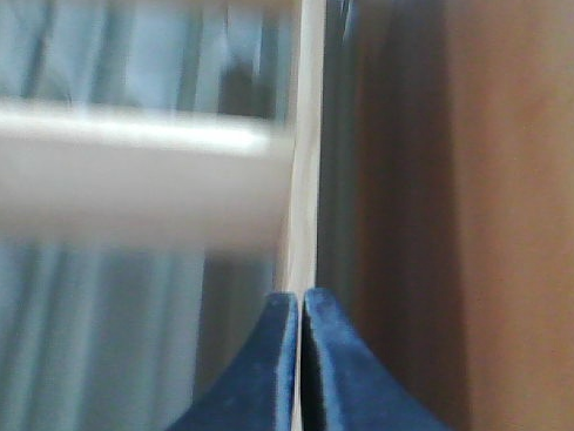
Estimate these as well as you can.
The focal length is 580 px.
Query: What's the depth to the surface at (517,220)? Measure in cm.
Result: About 37.4 centimetres.
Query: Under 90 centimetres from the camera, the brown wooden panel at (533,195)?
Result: Yes.
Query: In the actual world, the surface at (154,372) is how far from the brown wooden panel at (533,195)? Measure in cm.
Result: About 51.4 centimetres.
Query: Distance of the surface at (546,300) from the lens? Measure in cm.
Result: About 33.9 centimetres.
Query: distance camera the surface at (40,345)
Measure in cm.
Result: About 71.1 centimetres.
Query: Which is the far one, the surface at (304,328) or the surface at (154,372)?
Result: The surface at (154,372).
